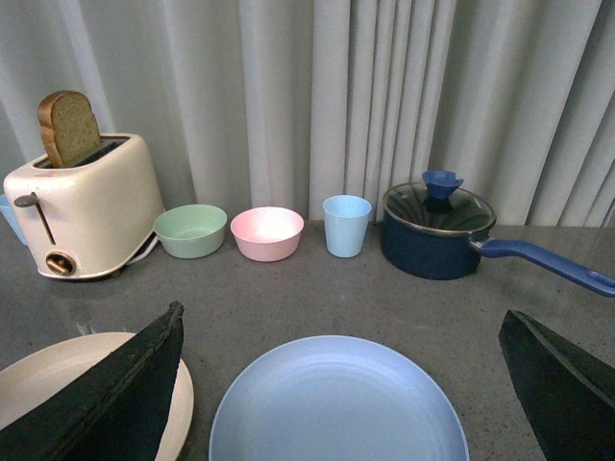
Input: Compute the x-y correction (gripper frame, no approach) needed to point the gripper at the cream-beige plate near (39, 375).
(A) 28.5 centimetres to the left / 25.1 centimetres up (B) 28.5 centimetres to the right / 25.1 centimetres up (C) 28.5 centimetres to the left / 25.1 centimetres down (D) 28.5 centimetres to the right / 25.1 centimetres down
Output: C
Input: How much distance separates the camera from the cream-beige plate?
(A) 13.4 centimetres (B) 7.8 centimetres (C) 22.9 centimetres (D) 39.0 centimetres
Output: D
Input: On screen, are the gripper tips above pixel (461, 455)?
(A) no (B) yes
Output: B
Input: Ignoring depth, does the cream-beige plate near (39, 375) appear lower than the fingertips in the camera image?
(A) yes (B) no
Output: A
